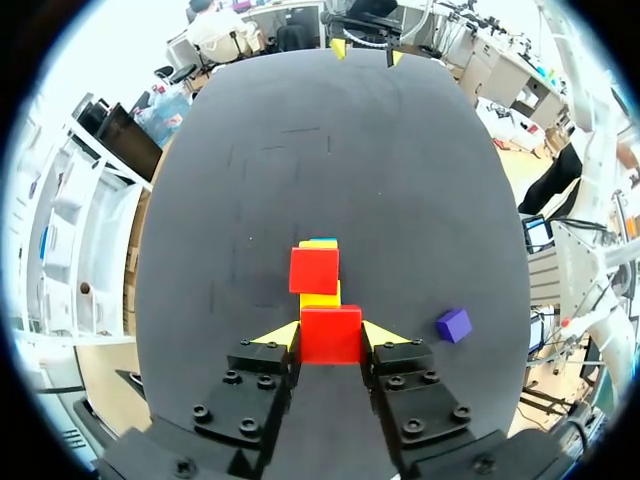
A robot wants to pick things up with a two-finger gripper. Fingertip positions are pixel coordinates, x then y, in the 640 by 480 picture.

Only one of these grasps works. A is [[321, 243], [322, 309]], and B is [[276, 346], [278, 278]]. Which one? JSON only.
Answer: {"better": "A", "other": "slips"}

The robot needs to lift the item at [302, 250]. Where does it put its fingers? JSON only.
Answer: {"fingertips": [[284, 274], [352, 276]]}

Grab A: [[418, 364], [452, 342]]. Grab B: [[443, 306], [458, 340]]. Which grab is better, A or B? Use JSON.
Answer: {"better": "B", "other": "finger_hits_object"}

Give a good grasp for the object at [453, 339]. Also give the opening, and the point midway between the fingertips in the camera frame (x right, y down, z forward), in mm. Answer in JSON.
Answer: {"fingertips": [[436, 301], [461, 346]], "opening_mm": 78, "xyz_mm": [151, 101, 220]}

